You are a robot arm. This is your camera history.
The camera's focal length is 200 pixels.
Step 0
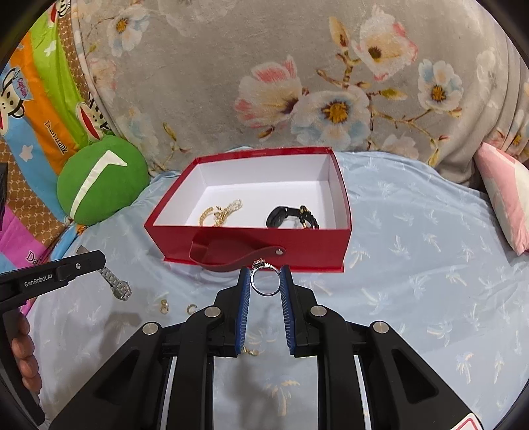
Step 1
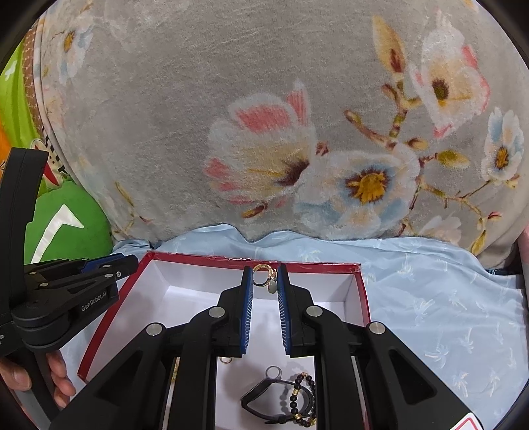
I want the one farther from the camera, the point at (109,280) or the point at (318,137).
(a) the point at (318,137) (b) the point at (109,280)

a

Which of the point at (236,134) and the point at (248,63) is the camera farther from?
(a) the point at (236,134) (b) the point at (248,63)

a

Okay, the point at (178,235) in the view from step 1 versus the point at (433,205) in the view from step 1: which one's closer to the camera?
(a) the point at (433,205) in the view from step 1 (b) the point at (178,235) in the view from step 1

a

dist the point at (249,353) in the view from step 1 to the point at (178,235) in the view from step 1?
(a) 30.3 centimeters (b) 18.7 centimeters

a

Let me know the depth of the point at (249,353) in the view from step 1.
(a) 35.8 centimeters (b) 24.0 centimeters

b

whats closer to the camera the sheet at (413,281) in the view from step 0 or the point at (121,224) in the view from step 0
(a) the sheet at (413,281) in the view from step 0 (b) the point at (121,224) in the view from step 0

a

